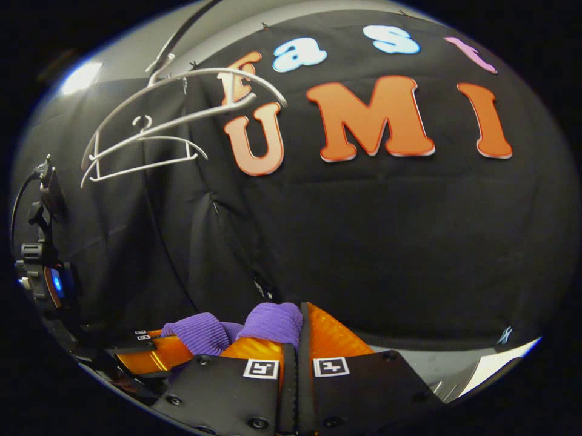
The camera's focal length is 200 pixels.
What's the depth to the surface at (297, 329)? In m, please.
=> roughly 0.100 meters
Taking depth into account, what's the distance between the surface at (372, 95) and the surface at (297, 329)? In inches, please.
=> roughly 26.3 inches
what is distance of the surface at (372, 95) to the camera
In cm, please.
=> roughly 45.7 centimeters
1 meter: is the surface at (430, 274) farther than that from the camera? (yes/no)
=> no
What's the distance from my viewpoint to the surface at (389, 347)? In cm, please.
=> roughly 66.1 centimeters
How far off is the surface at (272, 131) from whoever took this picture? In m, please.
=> roughly 0.688 meters
